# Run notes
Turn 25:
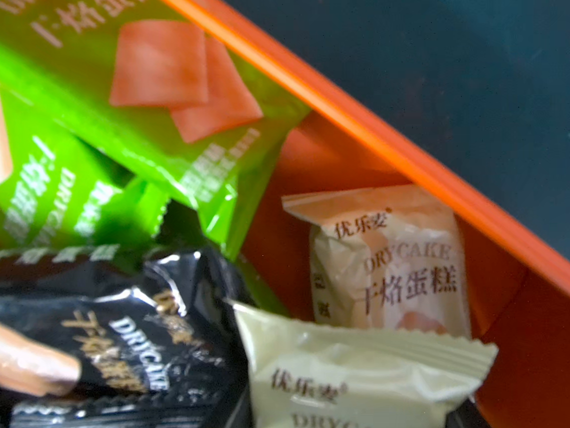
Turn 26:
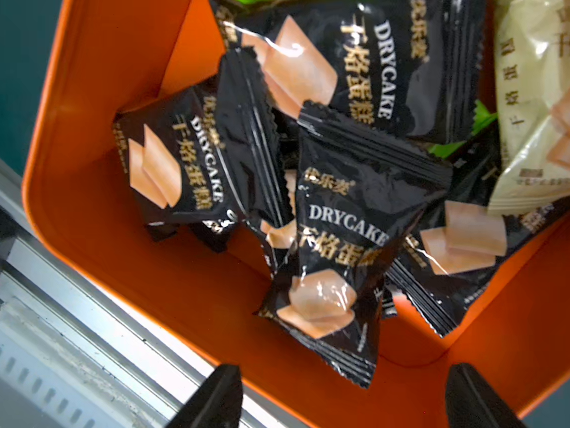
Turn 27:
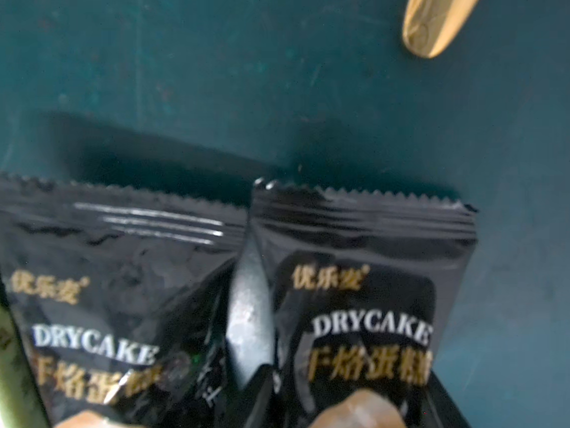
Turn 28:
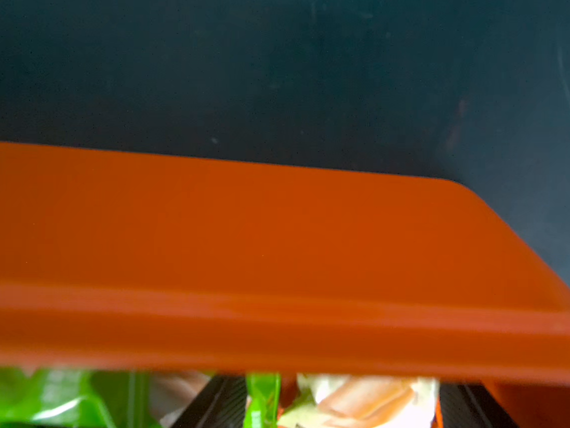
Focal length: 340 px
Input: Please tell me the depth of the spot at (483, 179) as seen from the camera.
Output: 9.4 centimetres
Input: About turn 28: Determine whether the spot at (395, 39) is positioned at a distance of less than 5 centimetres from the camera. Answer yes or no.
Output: no
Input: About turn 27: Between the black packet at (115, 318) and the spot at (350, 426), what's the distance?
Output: 5.5 centimetres
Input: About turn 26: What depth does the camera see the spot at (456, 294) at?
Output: 13.4 centimetres
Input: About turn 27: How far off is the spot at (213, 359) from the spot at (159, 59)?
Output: 7.1 centimetres
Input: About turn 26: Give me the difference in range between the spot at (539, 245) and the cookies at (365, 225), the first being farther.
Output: 3.0 centimetres
